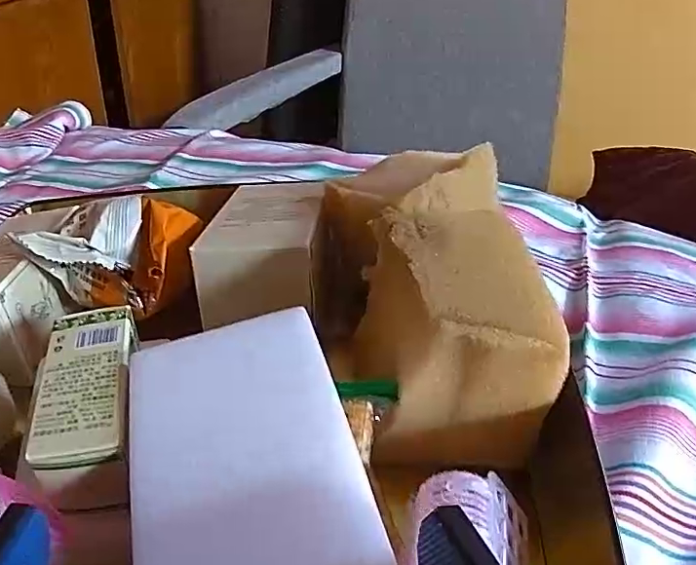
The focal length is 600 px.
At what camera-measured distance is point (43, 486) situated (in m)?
0.153

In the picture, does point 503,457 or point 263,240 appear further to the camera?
point 263,240

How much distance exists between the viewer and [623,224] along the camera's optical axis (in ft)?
1.410

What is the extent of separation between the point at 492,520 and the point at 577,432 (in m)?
0.046

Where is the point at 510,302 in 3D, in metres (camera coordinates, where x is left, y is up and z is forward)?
(-0.047, -0.005, 0.171)

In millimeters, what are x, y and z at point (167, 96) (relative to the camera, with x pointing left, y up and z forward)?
(403, 441, 1308)

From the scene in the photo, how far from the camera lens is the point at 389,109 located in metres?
1.009

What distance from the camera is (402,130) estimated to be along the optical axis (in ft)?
3.316

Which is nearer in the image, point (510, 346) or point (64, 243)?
point (510, 346)

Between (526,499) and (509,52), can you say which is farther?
(509,52)

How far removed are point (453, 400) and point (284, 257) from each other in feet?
0.315

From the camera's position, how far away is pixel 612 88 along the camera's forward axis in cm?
83.9

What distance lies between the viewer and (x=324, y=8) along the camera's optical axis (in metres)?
1.071

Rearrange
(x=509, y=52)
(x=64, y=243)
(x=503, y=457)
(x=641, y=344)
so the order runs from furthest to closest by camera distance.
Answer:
(x=509, y=52) → (x=641, y=344) → (x=64, y=243) → (x=503, y=457)

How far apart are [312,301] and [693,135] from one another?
827mm

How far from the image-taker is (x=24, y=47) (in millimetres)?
923

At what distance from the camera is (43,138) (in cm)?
57.5

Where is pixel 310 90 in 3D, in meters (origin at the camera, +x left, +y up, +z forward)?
(0.061, 0.367, 1.104)

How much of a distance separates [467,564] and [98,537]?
0.408ft

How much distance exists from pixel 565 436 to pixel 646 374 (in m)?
0.113

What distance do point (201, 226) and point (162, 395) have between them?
12.5 cm

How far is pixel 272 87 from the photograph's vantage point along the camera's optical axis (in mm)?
836

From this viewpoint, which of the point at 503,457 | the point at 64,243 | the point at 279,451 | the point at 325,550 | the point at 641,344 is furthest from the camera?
the point at 641,344
